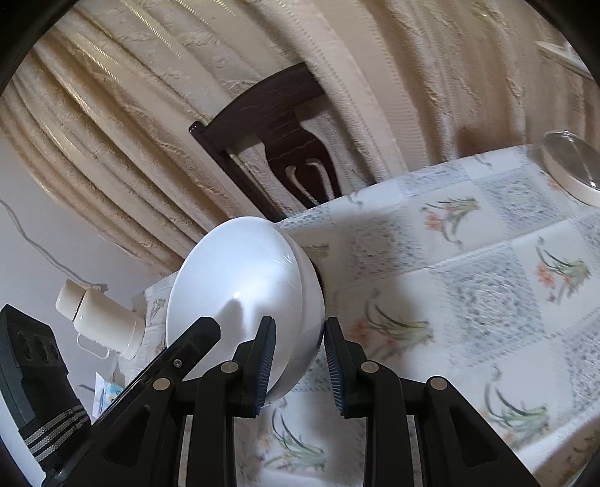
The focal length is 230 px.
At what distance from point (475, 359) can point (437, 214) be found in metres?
0.166

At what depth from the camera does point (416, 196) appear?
10.22 inches

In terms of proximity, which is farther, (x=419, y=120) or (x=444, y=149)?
(x=444, y=149)

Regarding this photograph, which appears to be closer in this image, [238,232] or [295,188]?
[238,232]

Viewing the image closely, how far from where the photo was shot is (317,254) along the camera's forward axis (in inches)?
11.72

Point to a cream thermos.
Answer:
[101, 318]

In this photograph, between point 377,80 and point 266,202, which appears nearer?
point 377,80

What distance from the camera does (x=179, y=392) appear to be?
0.065 metres

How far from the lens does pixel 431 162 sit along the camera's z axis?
419 mm

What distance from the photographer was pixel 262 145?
561mm

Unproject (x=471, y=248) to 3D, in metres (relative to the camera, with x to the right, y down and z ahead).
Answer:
(0.173, -0.015, 0.188)

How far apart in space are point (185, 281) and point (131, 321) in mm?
451

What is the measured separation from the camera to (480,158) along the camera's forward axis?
22.6 cm

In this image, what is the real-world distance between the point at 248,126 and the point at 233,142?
0.217 feet

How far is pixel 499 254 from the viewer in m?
0.166

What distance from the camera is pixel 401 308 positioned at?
20.1 centimetres

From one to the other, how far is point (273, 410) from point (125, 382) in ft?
1.523

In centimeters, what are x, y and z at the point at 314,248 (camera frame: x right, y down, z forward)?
(1.6, -1.9, 30.5)
